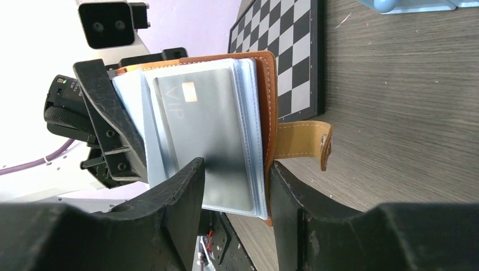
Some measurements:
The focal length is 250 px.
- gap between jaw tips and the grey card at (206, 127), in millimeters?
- About 30 millimeters from the grey card at (206, 127).
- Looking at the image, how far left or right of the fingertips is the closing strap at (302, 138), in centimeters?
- About 3.8 centimeters right, I think.
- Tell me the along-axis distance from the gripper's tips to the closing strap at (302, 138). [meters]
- 0.005 meters along the approach axis.
